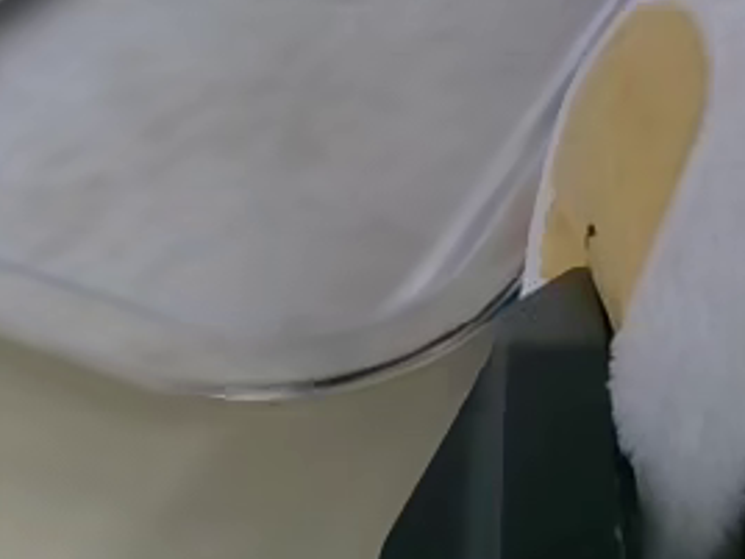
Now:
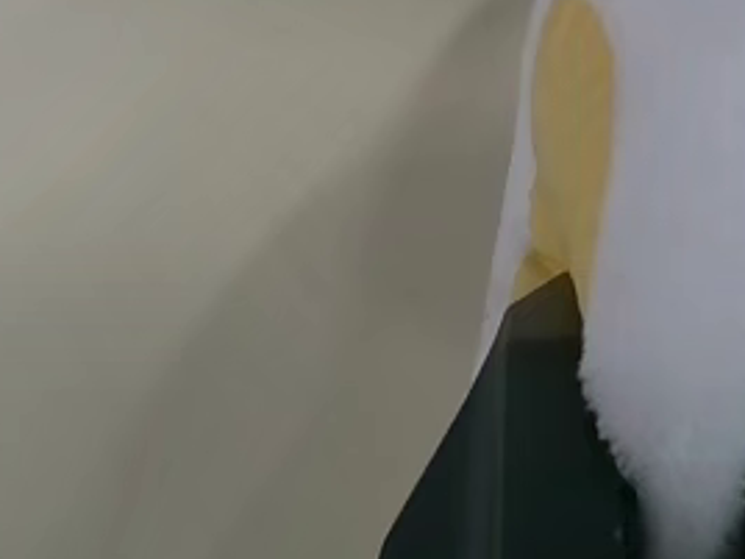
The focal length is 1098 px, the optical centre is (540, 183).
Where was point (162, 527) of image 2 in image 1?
out of view
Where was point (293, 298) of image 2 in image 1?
out of view
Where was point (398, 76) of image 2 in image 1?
out of view
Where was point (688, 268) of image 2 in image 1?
moved
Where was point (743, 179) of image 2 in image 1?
moved
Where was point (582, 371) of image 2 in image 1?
on the gripper
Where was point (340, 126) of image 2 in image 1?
out of view
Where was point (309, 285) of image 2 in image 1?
out of view
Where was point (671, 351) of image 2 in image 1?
moved
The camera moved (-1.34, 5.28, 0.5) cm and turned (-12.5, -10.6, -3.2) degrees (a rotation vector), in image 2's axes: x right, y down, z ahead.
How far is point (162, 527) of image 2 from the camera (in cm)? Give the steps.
In image 1: out of view, so can't triangulate
Estimated depth ≈ 12.1 cm
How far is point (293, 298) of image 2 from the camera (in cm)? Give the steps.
In image 1: out of view, so can't triangulate
Estimated depth ≈ 13.8 cm
